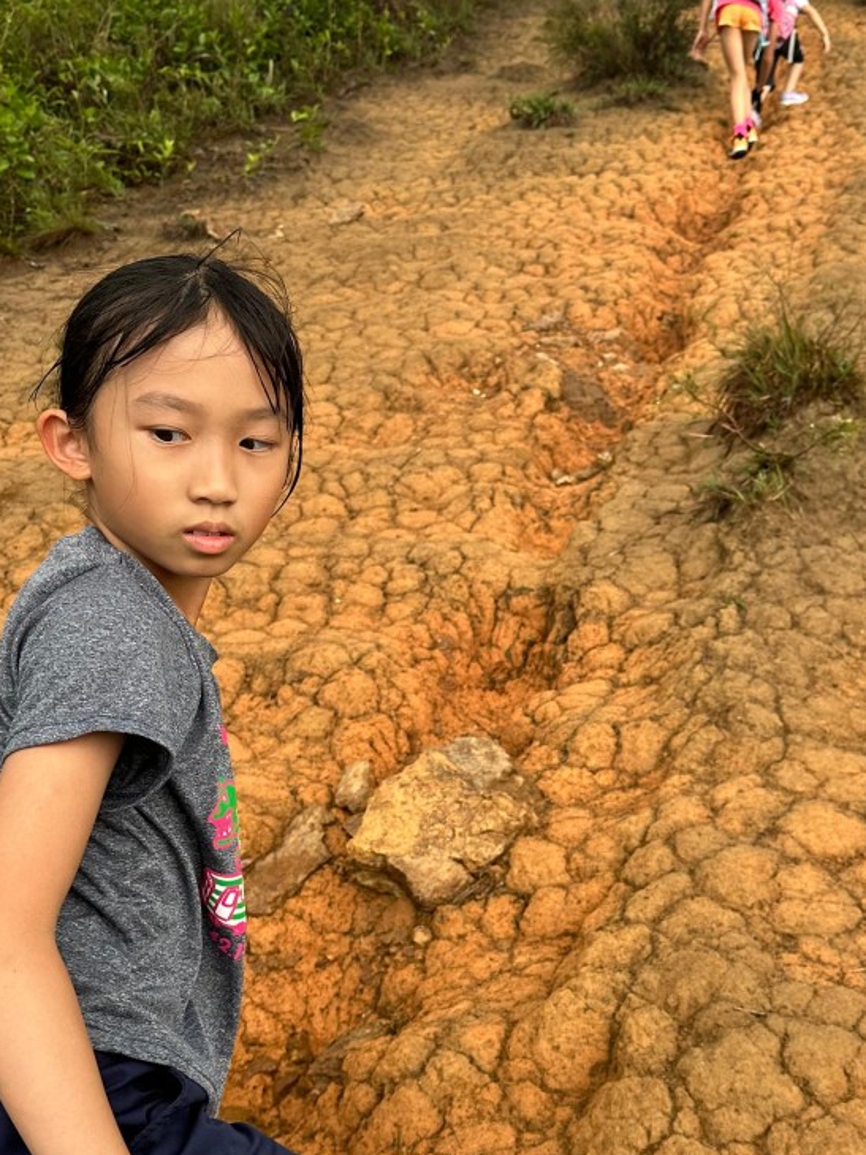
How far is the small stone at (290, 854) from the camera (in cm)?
276.0
